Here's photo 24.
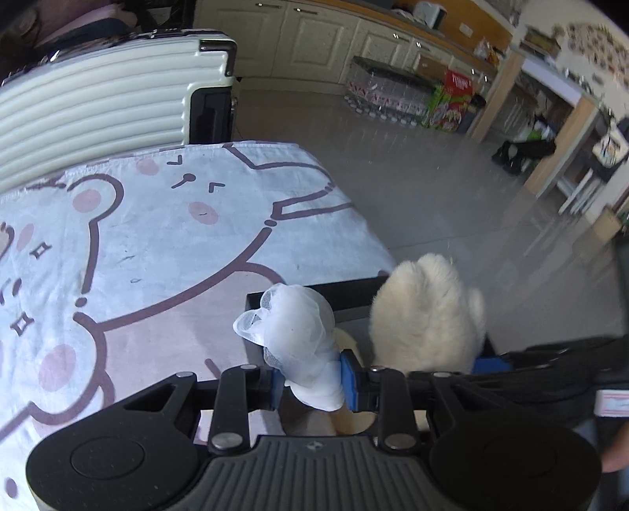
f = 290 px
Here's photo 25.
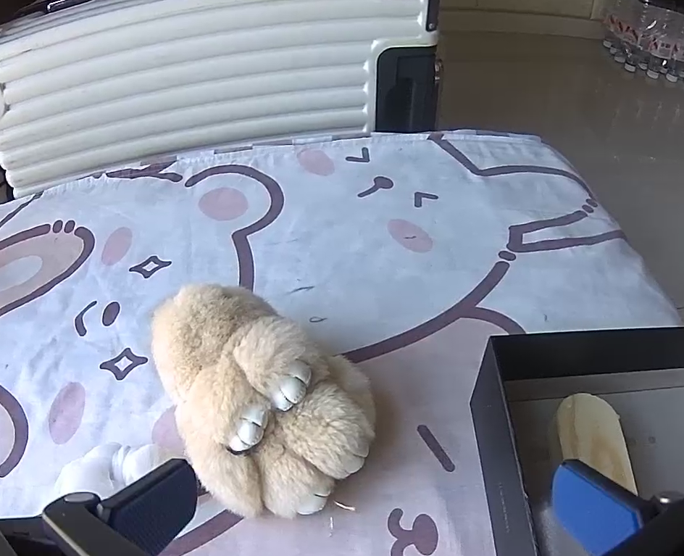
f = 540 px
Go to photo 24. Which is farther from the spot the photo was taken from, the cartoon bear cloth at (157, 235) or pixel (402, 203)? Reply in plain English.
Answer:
Pixel (402, 203), by depth.
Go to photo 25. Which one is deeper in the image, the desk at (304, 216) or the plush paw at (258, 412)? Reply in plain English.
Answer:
The desk is more distant.
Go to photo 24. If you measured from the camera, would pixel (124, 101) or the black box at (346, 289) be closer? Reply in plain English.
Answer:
I'd say the black box at (346, 289).
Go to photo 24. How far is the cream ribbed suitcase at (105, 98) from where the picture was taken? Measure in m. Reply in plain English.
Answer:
Around 0.26 m.
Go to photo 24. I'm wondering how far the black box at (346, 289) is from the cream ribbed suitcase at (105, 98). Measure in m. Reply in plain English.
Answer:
They're about 0.41 m apart.
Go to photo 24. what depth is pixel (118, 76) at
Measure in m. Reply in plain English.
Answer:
Pixel (118, 76) sits about 0.25 m away.
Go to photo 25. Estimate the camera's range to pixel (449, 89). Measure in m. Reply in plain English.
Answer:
Looks like 1.07 m.
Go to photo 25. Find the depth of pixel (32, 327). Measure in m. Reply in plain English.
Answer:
Looks like 0.40 m.
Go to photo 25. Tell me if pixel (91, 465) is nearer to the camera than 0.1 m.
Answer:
No.
